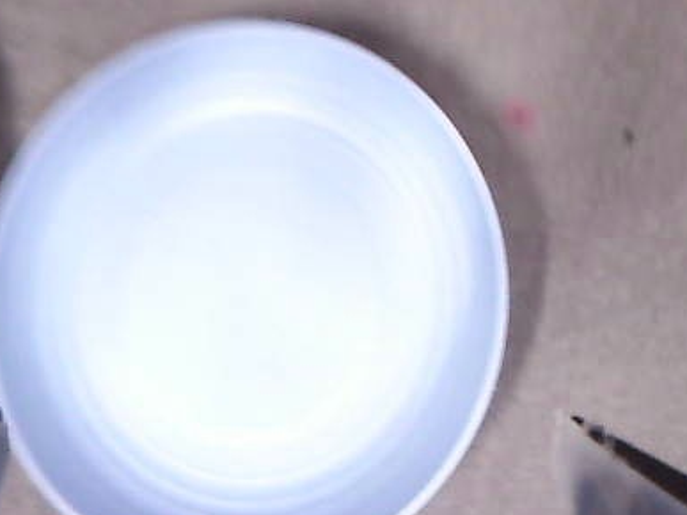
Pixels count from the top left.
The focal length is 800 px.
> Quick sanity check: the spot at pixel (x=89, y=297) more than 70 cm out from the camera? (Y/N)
N
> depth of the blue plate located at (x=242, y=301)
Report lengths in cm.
30.7 cm
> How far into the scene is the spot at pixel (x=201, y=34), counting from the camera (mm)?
300 mm
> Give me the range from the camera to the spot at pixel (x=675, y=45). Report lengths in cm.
27.8 cm
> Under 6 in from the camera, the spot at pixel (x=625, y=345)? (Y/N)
N
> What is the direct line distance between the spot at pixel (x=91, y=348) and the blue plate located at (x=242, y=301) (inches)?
2.7 in
